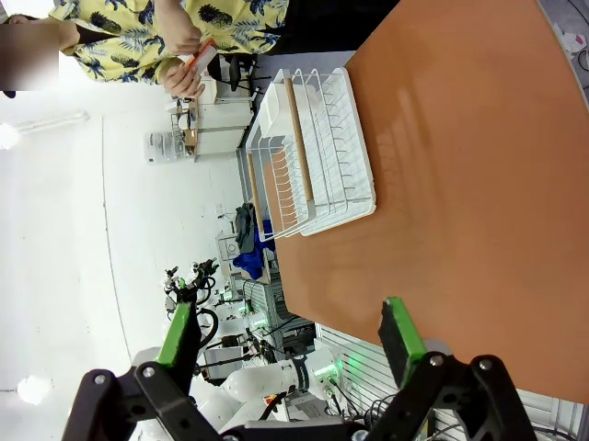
(1) Are the camera and point (366,192) separated by more than 1100 mm? Reply YES or NO.
Solution: NO
(2) Is point (80,198) or point (340,76) the nearer one?
Solution: point (340,76)
(3) dist point (80,198) to point (340,76)?
Solution: 5189 mm
(4) how far between point (453,143) and point (490,273)
Solution: 182 mm
(5) Which sits closer to the camera, point (490,273) or point (44,376), in this frame?
Solution: point (490,273)
(6) Say which is more distant from the camera: point (453,143) or point (77,223).
Solution: point (77,223)
(7) I need the actual distance from point (366,192) to point (44,376), not the on-screen one.
Solution: 5794 mm
